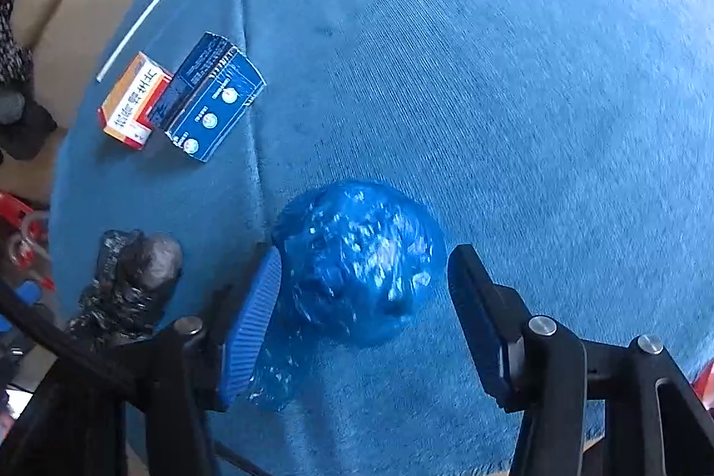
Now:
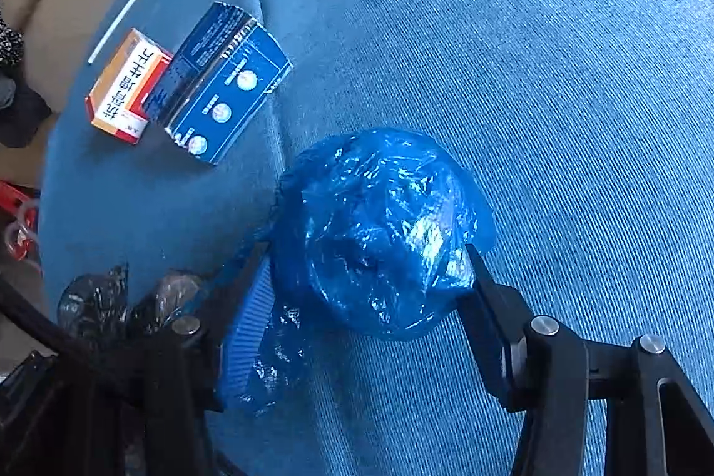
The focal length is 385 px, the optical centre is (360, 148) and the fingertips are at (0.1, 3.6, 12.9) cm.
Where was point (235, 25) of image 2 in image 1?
[221, 52]
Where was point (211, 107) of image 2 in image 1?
[202, 116]
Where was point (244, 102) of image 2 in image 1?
[228, 112]
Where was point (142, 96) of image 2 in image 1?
[147, 109]
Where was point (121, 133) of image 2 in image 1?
[128, 140]
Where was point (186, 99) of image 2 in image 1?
[182, 110]
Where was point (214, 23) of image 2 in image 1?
[205, 50]
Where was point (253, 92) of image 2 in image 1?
[234, 105]
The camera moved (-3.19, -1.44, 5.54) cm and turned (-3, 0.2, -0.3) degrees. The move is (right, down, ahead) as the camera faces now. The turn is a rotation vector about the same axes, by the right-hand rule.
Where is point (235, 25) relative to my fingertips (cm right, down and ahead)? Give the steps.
Same point in image 1: (221, 52)
Lens distortion: too large to triangulate
Depth by eye ≈ 21.3 cm
Right of the camera ≈ -7.5 cm
Down from the camera ≈ -7.3 cm
From the fingertips = (right, down, depth) − fingertips = (-7.5, -7.3, 21.3) − (0.1, 3.6, 12.9) = (-7.6, -10.9, 8.4) cm
Is that point where the fingertips would close? no
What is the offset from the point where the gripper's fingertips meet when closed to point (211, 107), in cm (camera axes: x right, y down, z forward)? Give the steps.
Same point in image 1: (202, 116)
Lens distortion: small
Without the rotation = (202, 116) rotated by (3, -0.2, 0.3) degrees = (200, 95)
Shift in y = 95 − 107 = -12 px
Pixels from centre = 95 − 148 = -53 px
Depth = (focal length × move down − pixels from centre × move ahead) / shift = (385 × (-1.44) − (-53) × 5.54) / (-12) = (-554.4 − (-293.62)) / (-12) = -260.78 / (-12) = 21.7 cm
Right of the camera ≈ -8.9 cm
Down from the camera ≈ -2.4 cm
From the fingertips = (right, down, depth) − fingertips = (-8.9, -2.4, 21.7) − (0.1, 3.6, 12.9) = (-9.0, -6.0, 8.8) cm
Is that point where the fingertips would close? no
